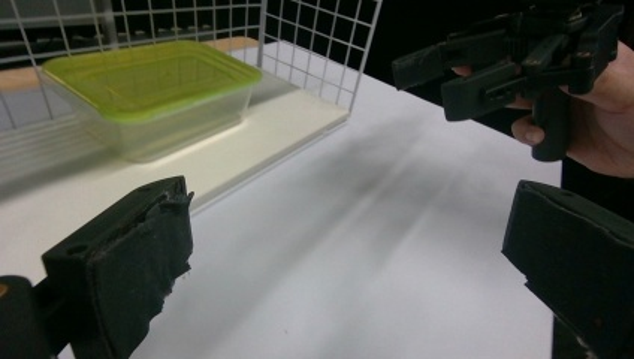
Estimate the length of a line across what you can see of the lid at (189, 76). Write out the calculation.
Actual size: about 14.7 cm
Edges: (74, 93), (255, 67)
Size in pixels = sqrt((255 - 74)^2 + (93 - 67)^2) = 183 px
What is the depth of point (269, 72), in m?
0.452
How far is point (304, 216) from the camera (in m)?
0.268
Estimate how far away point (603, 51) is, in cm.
18.1
